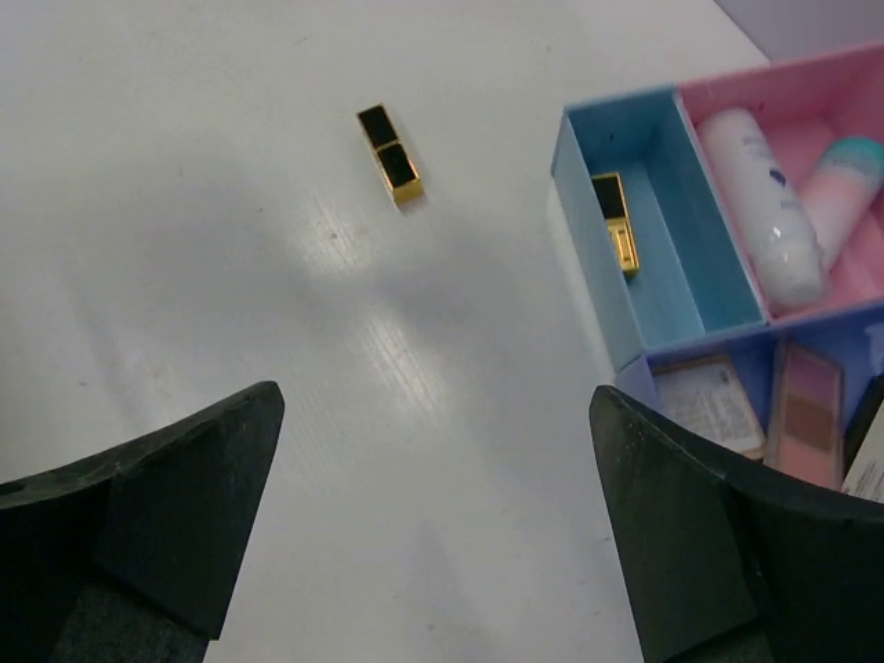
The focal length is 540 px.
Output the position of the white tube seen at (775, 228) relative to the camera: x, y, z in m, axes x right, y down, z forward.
[0.187, -0.058, 0.313]
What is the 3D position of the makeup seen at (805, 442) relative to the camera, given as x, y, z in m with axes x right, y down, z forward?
[0.214, 0.070, 0.327]
